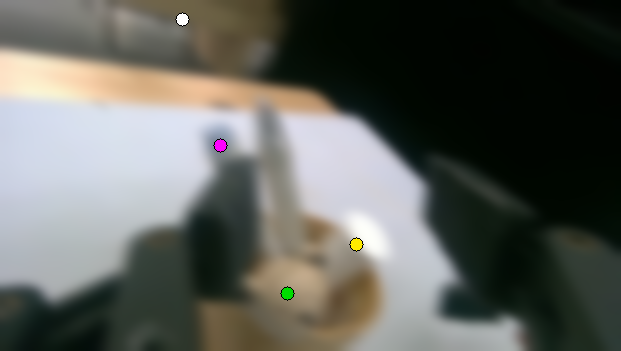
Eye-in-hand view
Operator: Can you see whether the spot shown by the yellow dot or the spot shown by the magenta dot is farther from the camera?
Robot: the spot shown by the yellow dot
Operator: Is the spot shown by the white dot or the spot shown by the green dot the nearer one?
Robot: the spot shown by the green dot
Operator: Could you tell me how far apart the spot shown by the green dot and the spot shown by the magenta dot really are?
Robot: approx. 5.2cm
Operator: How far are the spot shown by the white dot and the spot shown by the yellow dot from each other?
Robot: approx. 161.9cm
